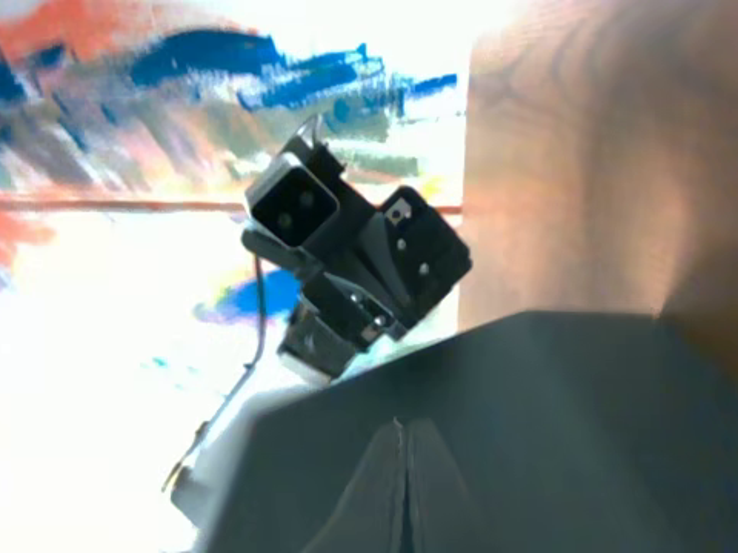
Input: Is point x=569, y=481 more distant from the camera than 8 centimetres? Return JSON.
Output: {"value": true}
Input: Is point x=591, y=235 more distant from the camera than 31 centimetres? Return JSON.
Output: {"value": true}
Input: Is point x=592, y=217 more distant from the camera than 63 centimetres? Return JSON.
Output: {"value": false}
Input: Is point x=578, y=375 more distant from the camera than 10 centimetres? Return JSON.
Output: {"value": true}
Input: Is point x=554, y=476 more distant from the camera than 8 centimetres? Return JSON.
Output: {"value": true}
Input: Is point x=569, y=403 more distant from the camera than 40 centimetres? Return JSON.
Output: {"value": false}
